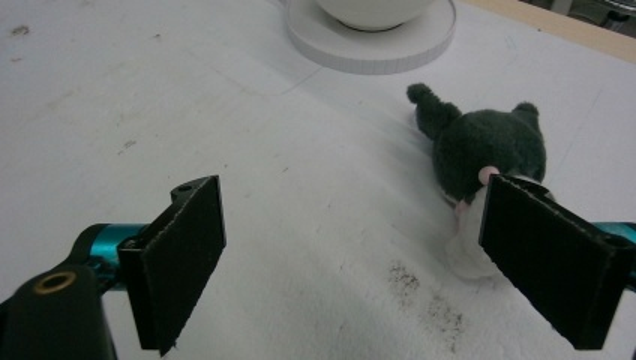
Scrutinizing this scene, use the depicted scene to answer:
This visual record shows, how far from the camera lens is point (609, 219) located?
204 millimetres

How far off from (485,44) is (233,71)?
0.237 meters

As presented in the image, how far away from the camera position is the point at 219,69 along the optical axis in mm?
297

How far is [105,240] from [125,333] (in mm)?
136

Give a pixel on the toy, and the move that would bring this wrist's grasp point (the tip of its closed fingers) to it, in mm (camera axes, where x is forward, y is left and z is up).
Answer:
(482, 150), offset (62, -79, 22)

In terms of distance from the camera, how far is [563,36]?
0.311 m

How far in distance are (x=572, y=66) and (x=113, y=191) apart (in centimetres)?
38.7

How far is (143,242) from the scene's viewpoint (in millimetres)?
66

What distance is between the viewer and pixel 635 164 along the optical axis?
22.7cm

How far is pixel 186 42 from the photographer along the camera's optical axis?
12.70 inches

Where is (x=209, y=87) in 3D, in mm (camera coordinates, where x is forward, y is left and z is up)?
(283, 94, 80)

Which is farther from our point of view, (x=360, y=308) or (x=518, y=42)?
(x=518, y=42)

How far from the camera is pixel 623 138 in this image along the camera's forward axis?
23.9cm

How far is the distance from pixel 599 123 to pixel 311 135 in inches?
8.70

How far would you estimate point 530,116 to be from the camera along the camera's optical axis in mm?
210

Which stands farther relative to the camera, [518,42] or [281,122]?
[518,42]

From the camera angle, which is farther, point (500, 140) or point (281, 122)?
point (281, 122)

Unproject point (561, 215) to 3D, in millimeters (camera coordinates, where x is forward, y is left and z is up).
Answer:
(73, -55, -8)
